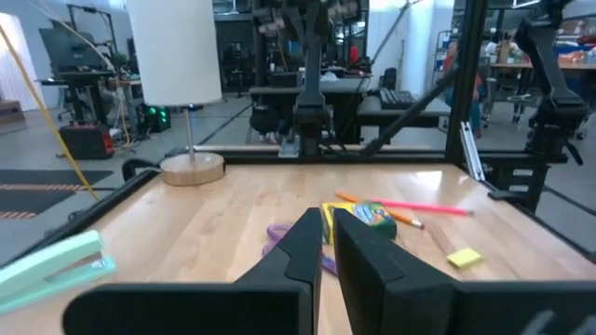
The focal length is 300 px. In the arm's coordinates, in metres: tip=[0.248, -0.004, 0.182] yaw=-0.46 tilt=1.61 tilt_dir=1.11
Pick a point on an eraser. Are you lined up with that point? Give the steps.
Eraser: pixel (467, 257)
Spot straight below the gripper: below the picture
Offset right in the picture ≈ 0.200 m
Offset up in the picture ≈ 0.238 m
Picture right, in the arm's axes = (cos(yaw), sin(yaw)) = (cos(-0.46), sin(-0.46)) = (0.896, -0.444)
Picture up, in the arm's axes = (-sin(yaw), cos(yaw)) = (0.444, 0.896)
Move = offset right × picture right + offset up × picture up = 0.200 × (0.896, -0.444) + 0.238 × (0.444, 0.896) = (0.285, 0.124) m
New position = tip + move = (0.248, -0.004) + (0.285, 0.124) = (0.533, 0.120) m
Distance to move = √(0.285² + 0.124²) = 0.311 m
Lined up (within 0.02 m)? 0.311 ≥ 0.02, so no
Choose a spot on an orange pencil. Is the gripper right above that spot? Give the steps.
Orange pencil: pixel (411, 221)
Spot straight below the gripper: below the picture
Offset right in the picture ≈ 0.161 m
Offset up in the picture ≈ 0.337 m
Picture right, in the arm's axes = (cos(yaw), sin(yaw)) = (cos(-0.46), sin(-0.46)) = (0.896, -0.444)
Picture up, in the arm's axes = (-sin(yaw), cos(yaw)) = (0.444, 0.896)
Move = offset right × picture right + offset up × picture up = 0.161 × (0.896, -0.444) + 0.337 × (0.444, 0.896) = (0.294, 0.230) m
New position = tip + move = (0.248, -0.004) + (0.294, 0.230) = (0.542, 0.226) m
Distance to move = √(0.294² + 0.230²) = 0.373 m
Lined up (within 0.02 m)? 0.373 ≥ 0.02, so no
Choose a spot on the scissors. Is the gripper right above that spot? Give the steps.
Scissors: pixel (276, 229)
Spot straight below the gripper: below the picture
Offset right in the picture ≈ -0.053 m
Offset up in the picture ≈ 0.313 m
Picture right, in the arm's axes = (cos(yaw), sin(yaw)) = (cos(-0.46), sin(-0.46)) = (0.896, -0.444)
Picture up, in the arm's axes = (-sin(yaw), cos(yaw)) = (0.444, 0.896)
Move = offset right × picture right + offset up × picture up = -0.053 × (0.896, -0.444) + 0.313 × (0.444, 0.896) = (0.091, 0.304) m
New position = tip + move = (0.248, -0.004) + (0.091, 0.304) = (0.339, 0.300) m
Distance to move = √(0.091² + 0.304²) = 0.317 m
Lined up (within 0.02 m)? 0.317 ≥ 0.02, so no
